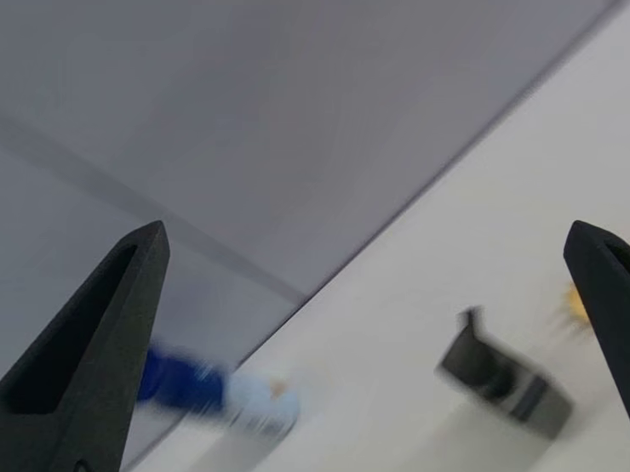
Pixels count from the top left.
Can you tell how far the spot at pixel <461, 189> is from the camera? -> That's 528 mm.
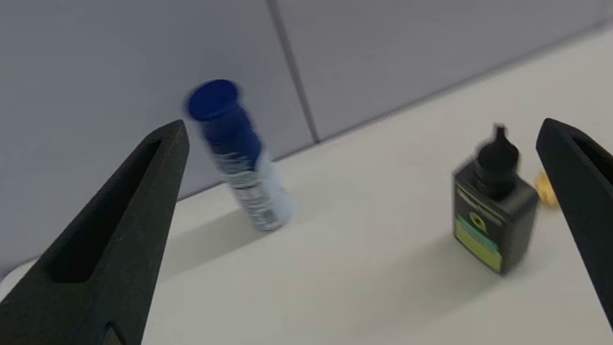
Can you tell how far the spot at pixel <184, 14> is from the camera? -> That's 417 mm.
